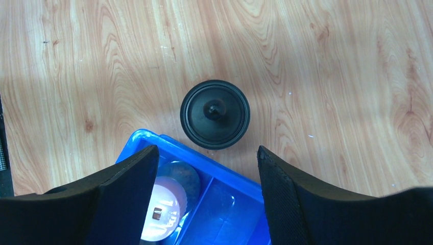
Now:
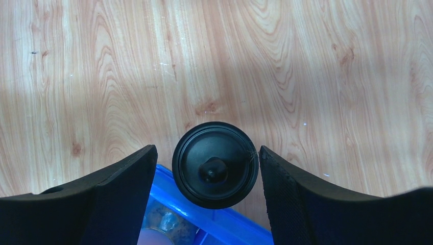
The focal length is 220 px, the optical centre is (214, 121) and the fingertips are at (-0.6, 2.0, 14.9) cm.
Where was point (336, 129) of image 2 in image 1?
[317, 96]
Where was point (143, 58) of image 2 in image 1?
[145, 43]
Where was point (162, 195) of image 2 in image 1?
[171, 148]
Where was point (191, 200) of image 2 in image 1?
[197, 144]
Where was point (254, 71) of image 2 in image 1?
[244, 50]
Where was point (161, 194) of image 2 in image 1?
[171, 147]
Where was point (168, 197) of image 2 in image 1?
[176, 150]
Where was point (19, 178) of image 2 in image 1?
[38, 155]
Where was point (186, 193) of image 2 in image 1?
[194, 139]
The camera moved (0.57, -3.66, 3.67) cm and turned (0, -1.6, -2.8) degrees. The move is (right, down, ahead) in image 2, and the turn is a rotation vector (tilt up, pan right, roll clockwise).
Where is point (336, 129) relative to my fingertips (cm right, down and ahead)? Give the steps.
Match in image 1: (317, 96)
Lens distortion: small
With the camera's turn undone = (317, 96) rotated by (0, 1.6, 2.8) degrees = (326, 101)
Shift in y = 101 - 129 = -28 px
Pixels from centre = 101 - 121 = -20 px
Depth = (focal length * move down - pixels from centre * move ahead) / shift = (220 * (-3.66) - (-20) * 3.67) / (-28) = (-805.2 - (-73.4)) / (-28) = -731.8 / (-28) = 26.1 cm
Right of the camera = (x - centre x) * depth / focal length = (336 - 214) * 26.1 / 220 = 14.5 cm
Down from the camera = (y - centre y) * depth / focal length = (129 - 121) * 26.1 / 220 = 0.9 cm
From the fingertips = (right, down, depth) - fingertips = (14.5, 0.9, 26.1) - (-0.6, 2.0, 14.9) = (15.1, -1.1, 11.2) cm
Would closing now pinch that exact spot? no
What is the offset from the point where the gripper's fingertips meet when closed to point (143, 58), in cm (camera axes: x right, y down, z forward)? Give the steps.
Match in image 1: (145, 43)
Lens distortion: small, but the shift is too small to rely on once the turn is undone
Estimated depth ~ 27.5 cm
Right of the camera = (x - centre x) * depth / focal length = (143 - 214) * 27.5 / 220 = -8.9 cm
Down from the camera = (y - centre y) * depth / focal length = (58 - 121) * 27.5 / 220 = -7.9 cm
From the fingertips = (right, down, depth) - fingertips = (-8.9, -7.9, 27.5) - (-0.6, 2.0, 14.9) = (-8.3, -9.9, 12.6) cm
Would closing now pinch that exact spot? no
